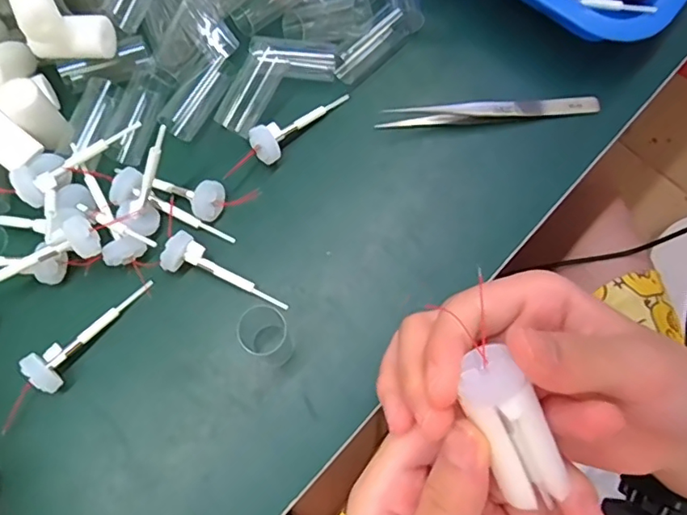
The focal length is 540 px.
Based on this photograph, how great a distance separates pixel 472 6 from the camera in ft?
1.095

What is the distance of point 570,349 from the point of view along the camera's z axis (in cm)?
15.6

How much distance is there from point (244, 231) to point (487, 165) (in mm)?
141

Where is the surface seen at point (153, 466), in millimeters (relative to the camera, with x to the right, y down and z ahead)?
(-90, 99, 253)

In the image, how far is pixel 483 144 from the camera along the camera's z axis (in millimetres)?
307

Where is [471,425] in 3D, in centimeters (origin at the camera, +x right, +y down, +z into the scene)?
(3.8, 5.1, 16.1)

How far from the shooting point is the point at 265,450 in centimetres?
25.6

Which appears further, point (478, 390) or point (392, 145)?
point (392, 145)

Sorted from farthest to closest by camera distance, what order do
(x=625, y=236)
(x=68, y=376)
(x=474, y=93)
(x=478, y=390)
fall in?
(x=625, y=236)
(x=474, y=93)
(x=68, y=376)
(x=478, y=390)

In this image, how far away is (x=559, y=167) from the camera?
307mm

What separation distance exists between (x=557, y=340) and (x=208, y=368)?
17.3cm

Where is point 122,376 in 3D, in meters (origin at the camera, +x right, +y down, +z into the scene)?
(-0.109, 0.059, 0.265)

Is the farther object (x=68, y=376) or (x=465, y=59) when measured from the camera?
(x=465, y=59)

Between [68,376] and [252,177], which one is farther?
[252,177]

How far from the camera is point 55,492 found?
25.0 cm

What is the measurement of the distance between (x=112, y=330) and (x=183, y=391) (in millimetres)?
48

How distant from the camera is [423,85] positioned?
32.4cm

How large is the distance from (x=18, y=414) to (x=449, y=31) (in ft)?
1.050

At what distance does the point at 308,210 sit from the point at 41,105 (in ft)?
0.481

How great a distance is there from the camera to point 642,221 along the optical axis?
1231 mm

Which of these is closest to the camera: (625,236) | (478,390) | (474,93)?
(478,390)

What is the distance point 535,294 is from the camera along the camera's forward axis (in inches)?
7.57

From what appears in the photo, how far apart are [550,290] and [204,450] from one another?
0.569 feet
